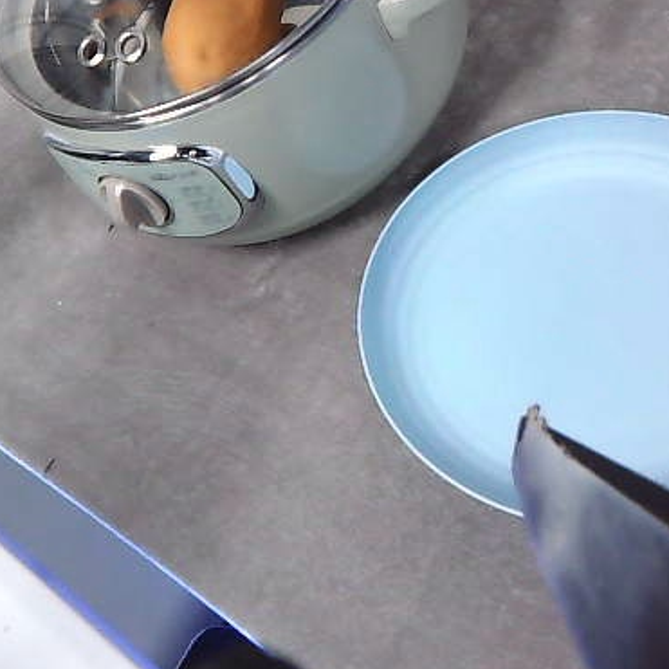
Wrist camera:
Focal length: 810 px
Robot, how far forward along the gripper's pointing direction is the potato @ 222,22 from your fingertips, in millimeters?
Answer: 332 millimeters
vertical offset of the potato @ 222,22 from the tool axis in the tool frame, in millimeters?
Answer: 44 millimeters up
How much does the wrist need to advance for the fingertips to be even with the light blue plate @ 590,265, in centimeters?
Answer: 25 centimeters
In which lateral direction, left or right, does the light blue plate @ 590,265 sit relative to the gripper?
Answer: right
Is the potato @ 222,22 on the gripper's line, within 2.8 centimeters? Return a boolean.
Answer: false
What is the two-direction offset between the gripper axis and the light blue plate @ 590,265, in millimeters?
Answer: 169 millimeters right, 61 millimeters down
